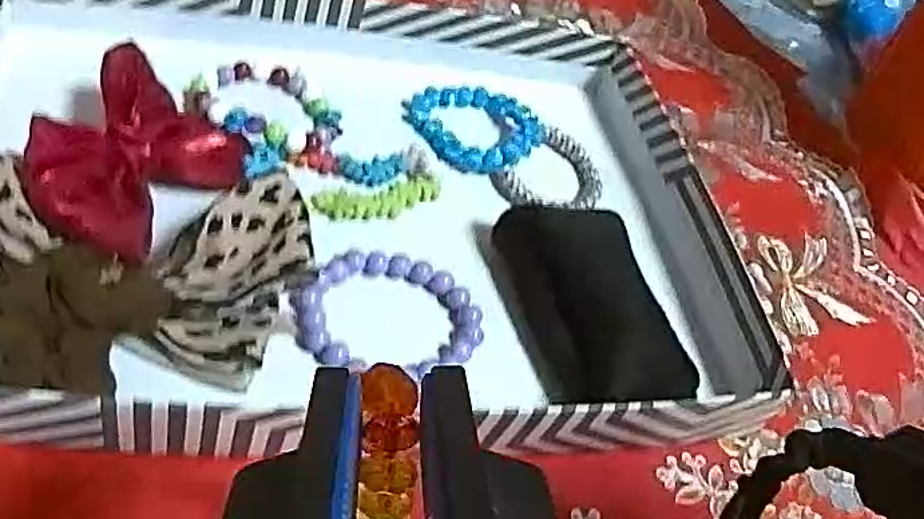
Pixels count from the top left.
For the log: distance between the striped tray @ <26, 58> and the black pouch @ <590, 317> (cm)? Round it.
Close to 28 centimeters.
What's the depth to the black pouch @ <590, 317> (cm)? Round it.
30 centimeters.
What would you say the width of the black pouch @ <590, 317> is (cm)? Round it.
About 5 centimeters, judging by the image.
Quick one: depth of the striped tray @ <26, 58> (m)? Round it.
Around 0.36 meters.
